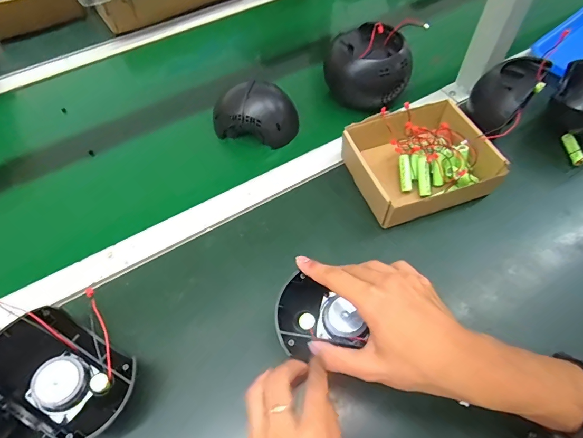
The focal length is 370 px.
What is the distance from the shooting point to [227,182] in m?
0.679

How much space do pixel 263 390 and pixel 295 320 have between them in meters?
0.069

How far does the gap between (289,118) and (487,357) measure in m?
0.416

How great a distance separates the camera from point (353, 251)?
1.558ft

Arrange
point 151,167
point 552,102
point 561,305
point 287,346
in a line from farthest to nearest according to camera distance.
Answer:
point 151,167 → point 552,102 → point 561,305 → point 287,346

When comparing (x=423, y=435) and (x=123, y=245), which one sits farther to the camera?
(x=123, y=245)

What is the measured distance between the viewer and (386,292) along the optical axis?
310 millimetres

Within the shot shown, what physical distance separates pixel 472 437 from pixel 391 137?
363 millimetres

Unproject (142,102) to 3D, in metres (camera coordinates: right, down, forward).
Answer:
(-0.394, -0.308, 0.980)

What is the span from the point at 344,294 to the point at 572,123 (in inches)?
18.44

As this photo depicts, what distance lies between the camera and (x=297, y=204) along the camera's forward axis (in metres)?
0.504

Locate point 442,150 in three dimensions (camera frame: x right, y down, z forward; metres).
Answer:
(0.197, -0.090, 0.488)

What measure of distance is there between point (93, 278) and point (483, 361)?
0.421 metres

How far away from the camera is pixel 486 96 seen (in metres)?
0.527

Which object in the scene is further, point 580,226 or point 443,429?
point 580,226

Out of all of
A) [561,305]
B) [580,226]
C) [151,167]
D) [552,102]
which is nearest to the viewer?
[561,305]

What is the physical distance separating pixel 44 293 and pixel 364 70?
0.516 meters

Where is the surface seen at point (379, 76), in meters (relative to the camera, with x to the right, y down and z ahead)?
(0.129, -0.209, 0.548)

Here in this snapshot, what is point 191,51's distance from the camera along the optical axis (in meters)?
0.941

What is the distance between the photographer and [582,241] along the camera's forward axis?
1.530 feet

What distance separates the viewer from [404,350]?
0.978ft

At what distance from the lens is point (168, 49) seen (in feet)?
3.044

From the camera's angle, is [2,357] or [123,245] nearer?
[2,357]
